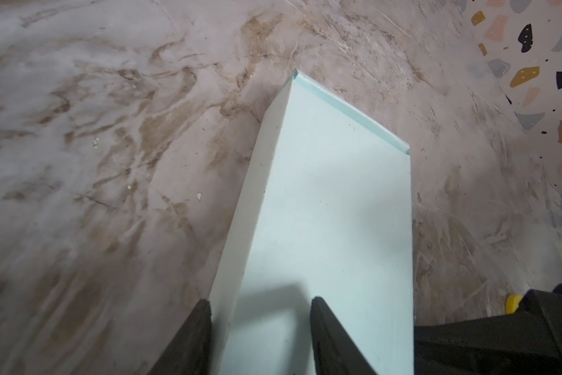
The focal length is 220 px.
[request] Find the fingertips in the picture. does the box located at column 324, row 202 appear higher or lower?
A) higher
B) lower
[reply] A)
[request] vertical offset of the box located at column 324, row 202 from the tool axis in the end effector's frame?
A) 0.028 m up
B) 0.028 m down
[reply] A)
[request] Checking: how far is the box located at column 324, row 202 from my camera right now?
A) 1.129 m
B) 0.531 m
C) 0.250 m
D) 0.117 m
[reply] D)
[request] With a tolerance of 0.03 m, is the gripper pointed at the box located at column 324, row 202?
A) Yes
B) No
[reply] B)
